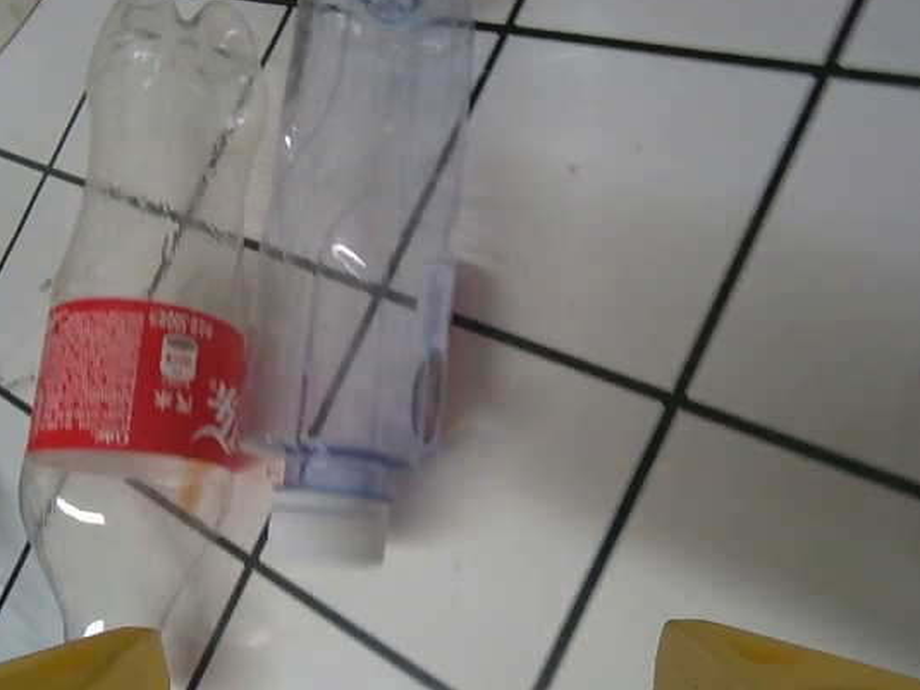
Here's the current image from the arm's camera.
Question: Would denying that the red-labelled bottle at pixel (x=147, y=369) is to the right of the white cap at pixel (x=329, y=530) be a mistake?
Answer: no

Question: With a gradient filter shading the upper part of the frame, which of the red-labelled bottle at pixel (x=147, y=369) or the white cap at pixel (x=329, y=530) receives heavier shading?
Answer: the red-labelled bottle

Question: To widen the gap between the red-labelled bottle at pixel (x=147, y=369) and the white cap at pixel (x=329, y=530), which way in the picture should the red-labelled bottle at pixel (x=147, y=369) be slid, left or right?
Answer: left

